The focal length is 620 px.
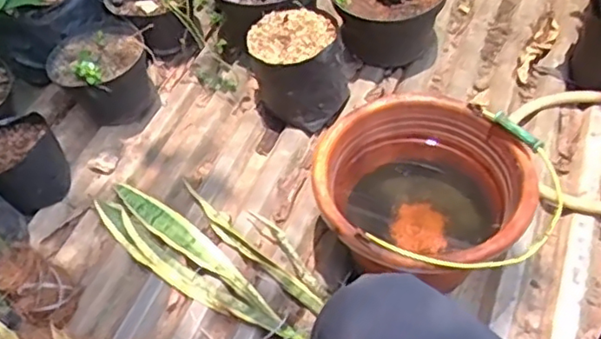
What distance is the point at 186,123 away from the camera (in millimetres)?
1128

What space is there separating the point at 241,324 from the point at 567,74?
725 mm

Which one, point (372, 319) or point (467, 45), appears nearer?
point (372, 319)

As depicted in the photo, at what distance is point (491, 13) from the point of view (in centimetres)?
126.1

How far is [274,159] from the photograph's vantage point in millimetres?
1060

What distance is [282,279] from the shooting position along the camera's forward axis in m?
0.899

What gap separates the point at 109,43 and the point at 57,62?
0.096m

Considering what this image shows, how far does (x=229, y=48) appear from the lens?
1.172 metres

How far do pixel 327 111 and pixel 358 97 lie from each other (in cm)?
10.3

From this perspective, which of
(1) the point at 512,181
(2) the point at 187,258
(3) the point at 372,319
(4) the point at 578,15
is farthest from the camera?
(4) the point at 578,15

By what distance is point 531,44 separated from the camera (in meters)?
1.163

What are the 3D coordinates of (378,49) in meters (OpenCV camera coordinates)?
(0.143, -0.222, 1.136)

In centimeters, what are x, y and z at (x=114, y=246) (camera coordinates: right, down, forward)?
(-30.3, 12.5, 100.4)

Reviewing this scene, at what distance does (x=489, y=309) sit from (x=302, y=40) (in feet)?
1.700

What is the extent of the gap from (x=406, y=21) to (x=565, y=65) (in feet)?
0.985

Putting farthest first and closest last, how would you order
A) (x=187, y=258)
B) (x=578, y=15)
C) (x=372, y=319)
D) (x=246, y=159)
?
(x=578, y=15) > (x=246, y=159) > (x=187, y=258) > (x=372, y=319)

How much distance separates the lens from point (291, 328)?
84.1 cm

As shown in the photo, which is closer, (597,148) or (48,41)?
(597,148)

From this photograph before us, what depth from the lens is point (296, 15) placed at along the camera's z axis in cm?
104.7

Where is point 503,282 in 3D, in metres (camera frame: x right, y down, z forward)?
(0.289, 0.160, 0.879)

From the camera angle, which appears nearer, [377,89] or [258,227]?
[258,227]

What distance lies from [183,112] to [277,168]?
22.7cm

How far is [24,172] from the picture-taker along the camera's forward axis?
39.70 inches
